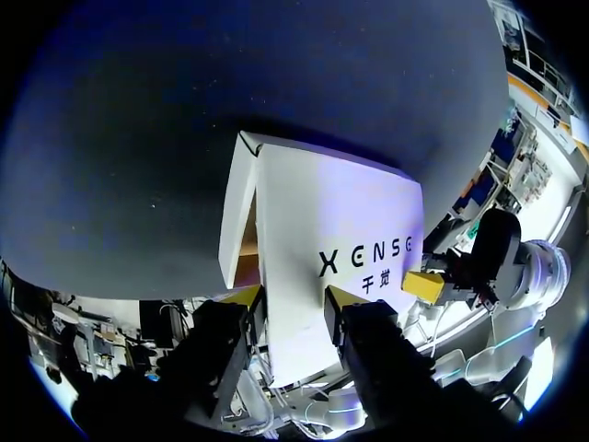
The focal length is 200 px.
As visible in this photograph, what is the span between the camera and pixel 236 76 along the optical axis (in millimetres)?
92

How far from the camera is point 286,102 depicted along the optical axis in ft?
0.385

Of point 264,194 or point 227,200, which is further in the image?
point 227,200

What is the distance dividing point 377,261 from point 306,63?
0.492 feet

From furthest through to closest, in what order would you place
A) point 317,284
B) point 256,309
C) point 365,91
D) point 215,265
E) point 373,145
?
point 215,265
point 373,145
point 365,91
point 317,284
point 256,309

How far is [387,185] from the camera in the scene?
5.39 inches

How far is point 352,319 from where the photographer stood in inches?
2.45

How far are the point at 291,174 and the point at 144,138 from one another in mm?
100

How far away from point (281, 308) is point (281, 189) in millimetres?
60

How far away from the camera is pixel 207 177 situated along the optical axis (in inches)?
5.25

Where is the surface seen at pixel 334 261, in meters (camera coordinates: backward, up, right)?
(-0.109, -0.026, 0.022)

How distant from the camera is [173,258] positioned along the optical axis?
0.573 feet

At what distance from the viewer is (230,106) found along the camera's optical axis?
0.104 m

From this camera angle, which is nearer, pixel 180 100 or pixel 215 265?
pixel 180 100

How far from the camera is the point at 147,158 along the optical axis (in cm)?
10.0

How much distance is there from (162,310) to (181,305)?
0.864ft

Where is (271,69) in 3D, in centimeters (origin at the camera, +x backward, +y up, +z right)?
(-9.6, 9.2, -1.6)
